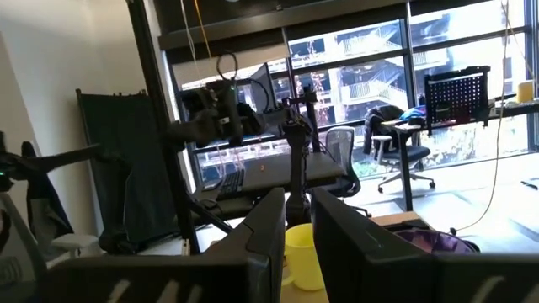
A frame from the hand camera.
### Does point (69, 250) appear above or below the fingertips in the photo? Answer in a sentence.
In the photo, point (69, 250) is below the fingertips.

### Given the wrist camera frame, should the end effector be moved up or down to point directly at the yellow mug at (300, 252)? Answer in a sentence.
The gripper, to aim squarely at the yellow mug at (300, 252), must move in the image down.

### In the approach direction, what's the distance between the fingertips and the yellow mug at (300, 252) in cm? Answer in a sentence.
The yellow mug at (300, 252) lies ahead of the gripper tips, along the gripper axis, by 27.2 centimeters.

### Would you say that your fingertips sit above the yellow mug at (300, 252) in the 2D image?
Yes.

